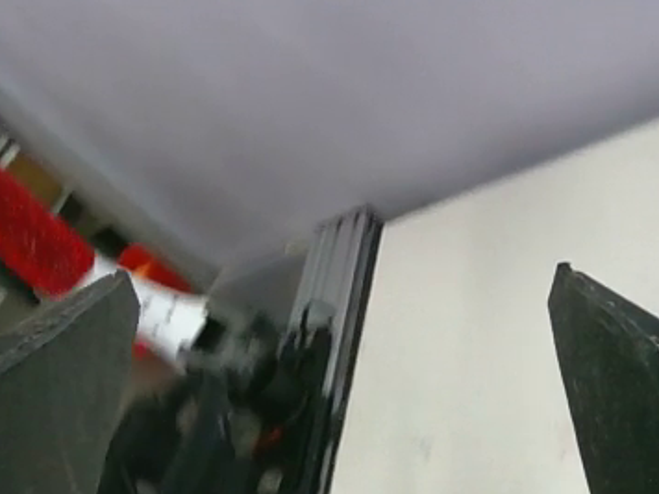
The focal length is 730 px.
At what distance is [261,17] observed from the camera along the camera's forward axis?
0.802 m

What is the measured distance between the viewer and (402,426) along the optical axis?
2.273 ft

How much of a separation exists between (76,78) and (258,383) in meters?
0.458

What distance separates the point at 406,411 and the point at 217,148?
17.59 inches

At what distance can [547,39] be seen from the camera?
75.6 cm

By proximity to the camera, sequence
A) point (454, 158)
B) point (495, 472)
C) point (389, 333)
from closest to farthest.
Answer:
1. point (495, 472)
2. point (389, 333)
3. point (454, 158)

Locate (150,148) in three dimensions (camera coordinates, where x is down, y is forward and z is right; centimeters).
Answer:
(-13.3, 98.6, -23.9)

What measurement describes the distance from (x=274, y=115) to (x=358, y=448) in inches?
16.34

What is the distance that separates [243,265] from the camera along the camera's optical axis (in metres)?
1.083

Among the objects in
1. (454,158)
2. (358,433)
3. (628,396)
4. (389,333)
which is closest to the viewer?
(628,396)

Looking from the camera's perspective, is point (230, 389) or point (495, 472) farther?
point (230, 389)

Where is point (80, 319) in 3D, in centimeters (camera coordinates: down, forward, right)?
(1.2, 12.2, -4.0)

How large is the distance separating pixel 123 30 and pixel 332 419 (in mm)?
503

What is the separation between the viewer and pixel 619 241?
25.92 inches

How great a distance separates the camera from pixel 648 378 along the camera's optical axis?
0.094 meters

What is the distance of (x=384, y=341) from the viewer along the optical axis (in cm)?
78.3

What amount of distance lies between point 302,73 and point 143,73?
0.201 metres

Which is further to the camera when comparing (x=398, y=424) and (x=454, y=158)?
(x=454, y=158)

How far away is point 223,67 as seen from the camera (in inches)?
33.97

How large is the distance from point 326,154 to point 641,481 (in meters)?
0.850

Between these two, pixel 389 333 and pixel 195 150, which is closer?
pixel 389 333

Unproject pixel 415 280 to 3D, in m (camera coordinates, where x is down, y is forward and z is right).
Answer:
(0.036, 0.813, 0.097)

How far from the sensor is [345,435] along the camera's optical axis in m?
0.733
